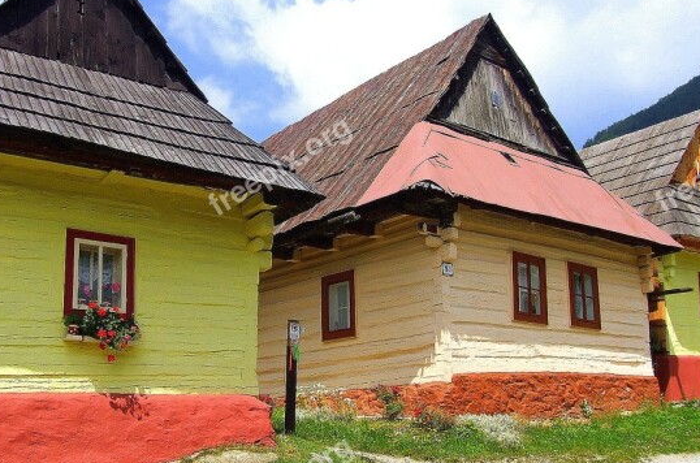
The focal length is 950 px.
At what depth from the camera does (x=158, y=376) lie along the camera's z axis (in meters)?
10.9

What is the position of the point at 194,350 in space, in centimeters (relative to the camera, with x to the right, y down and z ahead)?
(-186, 142, 1130)

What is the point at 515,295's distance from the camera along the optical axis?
1540 centimetres

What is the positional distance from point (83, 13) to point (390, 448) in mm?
6913

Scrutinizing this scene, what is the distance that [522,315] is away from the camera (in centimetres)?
1536

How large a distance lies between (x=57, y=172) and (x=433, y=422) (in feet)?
20.1

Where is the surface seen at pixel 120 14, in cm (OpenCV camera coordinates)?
(-306, -288, 1245)

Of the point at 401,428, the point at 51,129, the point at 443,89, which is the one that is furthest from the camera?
the point at 443,89

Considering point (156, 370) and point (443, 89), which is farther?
point (443, 89)

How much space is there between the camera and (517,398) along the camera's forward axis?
1473 centimetres

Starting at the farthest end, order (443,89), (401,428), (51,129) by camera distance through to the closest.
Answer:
(443,89) → (401,428) → (51,129)

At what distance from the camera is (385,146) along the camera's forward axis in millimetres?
16220

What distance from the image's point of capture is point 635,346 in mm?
17650

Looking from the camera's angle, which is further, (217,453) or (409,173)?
(409,173)

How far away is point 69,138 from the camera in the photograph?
9815 mm

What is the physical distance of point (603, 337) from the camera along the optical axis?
16898mm

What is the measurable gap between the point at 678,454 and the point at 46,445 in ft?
28.4

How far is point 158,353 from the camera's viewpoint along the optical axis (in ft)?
36.0

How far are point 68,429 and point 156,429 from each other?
1044 mm

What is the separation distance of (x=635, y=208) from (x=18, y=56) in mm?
14251

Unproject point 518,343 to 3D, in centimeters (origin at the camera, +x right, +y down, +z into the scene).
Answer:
(267, 179, 1519)

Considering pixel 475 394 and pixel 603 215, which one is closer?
pixel 475 394

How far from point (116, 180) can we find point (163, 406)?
8.73 ft
